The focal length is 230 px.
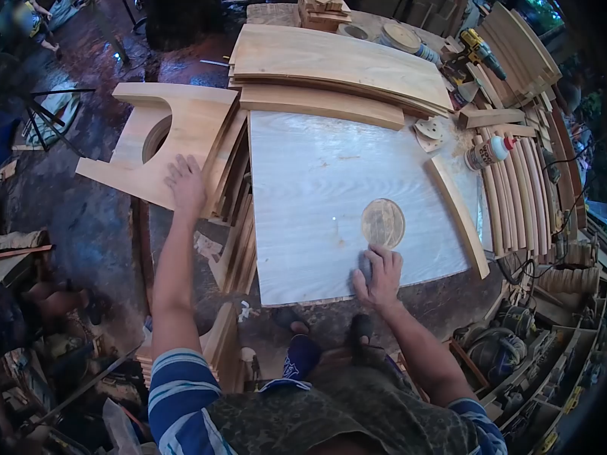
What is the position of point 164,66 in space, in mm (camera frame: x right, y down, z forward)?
(-1114, -1340, 1331)

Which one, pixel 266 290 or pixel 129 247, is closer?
pixel 266 290

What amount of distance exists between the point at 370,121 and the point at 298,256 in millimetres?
365

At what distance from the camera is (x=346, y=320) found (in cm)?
126.6

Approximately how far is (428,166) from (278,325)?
3.476ft

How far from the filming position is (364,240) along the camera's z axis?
1.650 feet

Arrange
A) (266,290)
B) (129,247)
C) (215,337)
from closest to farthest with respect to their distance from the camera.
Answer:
(266,290) → (215,337) → (129,247)

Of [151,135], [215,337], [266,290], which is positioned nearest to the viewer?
[266,290]

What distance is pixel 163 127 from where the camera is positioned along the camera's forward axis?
705 mm

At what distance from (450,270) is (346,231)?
0.33 m

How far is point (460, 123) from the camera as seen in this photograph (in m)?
0.58

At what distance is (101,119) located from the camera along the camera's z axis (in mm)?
1241

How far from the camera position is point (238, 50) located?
1.315ft

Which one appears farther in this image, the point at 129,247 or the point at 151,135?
the point at 129,247

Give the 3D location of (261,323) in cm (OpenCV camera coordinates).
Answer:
(-22.8, 54.7, 123.6)

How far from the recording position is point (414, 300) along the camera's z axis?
4.450ft

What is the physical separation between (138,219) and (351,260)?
1.43 meters

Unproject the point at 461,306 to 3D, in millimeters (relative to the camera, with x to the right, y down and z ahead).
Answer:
(1264, 621, 1464)

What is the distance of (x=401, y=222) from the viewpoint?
1.719 feet

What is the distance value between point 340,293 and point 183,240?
0.34 meters

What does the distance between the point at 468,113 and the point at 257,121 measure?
0.66 metres

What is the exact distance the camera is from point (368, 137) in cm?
53.2
